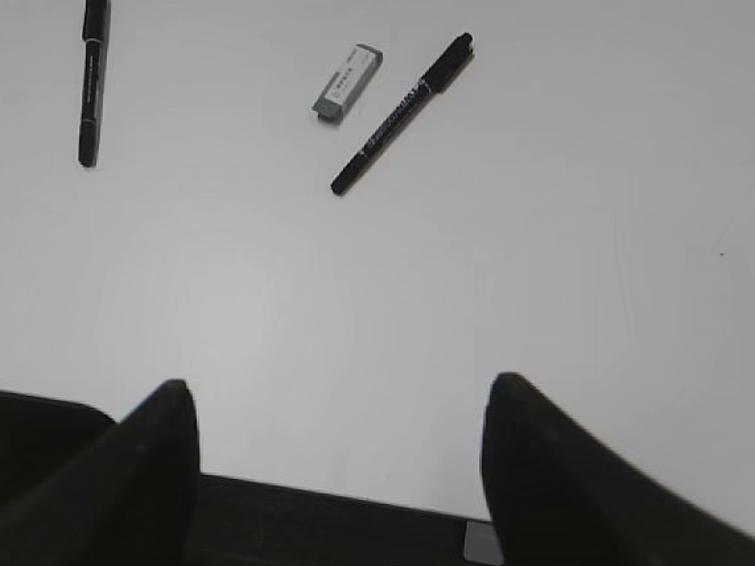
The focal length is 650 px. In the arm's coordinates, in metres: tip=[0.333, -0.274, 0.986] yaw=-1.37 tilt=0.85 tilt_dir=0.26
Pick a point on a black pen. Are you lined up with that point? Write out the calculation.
Black pen: at (442, 71)
Where the gripper would land if it went straight down: (375, 561)
Offset right in the image ~ 0.053 m
Offset up in the image ~ 0.257 m
Image right, in the arm's axes = (cos(yaw), sin(yaw)) = (cos(-1.37), sin(-1.37)) = (0.199, -0.980)
Image up, in the arm's axes = (-sin(yaw), cos(yaw)) = (0.980, 0.199)
Move = offset right * image right + offset up * image up = 0.053 * (0.199, -0.980) + 0.257 * (0.980, 0.199) = (0.262, -0.001) m
Goal = tip + move = (0.333, -0.274) + (0.262, -0.001) = (0.595, -0.275) m
Distance to move = sqrt(0.262**2 + (-0.001)**2) = 0.262 m
Lined up (within 0.02 m)? 0.262 >= 0.02, so no
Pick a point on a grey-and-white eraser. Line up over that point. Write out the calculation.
Grey-and-white eraser: at (351, 78)
Where the gripper would land if it went straight down: (375, 561)
Offset right in the image ~ -0.003 m
Offset up in the image ~ 0.253 m
Image right, in the arm's axes = (cos(yaw), sin(yaw)) = (cos(-1.37), sin(-1.37)) = (0.199, -0.980)
Image up, in the arm's axes = (-sin(yaw), cos(yaw)) = (0.980, 0.199)
Move = offset right * image right + offset up * image up = -0.003 * (0.199, -0.980) + 0.253 * (0.980, 0.199) = (0.247, 0.053) m
Goal = tip + move = (0.333, -0.274) + (0.247, 0.053) = (0.580, -0.221) m
Distance to move = sqrt(0.247**2 + 0.053**2) = 0.253 m
Already lined up (within 0.02 m)? 0.253 >= 0.02, so no
